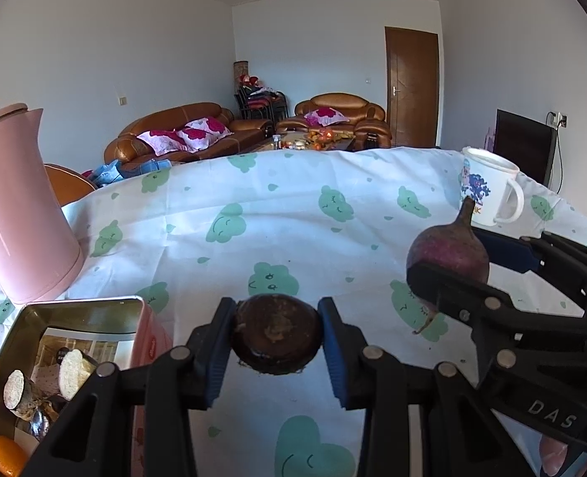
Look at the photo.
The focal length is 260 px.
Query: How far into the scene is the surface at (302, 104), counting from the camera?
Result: Its depth is about 352.8 cm.
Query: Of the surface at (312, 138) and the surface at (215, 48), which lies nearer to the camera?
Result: Closer: the surface at (312, 138)
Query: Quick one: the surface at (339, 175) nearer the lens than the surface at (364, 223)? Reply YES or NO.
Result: NO
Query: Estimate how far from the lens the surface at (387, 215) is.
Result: 32.9 cm from the camera.
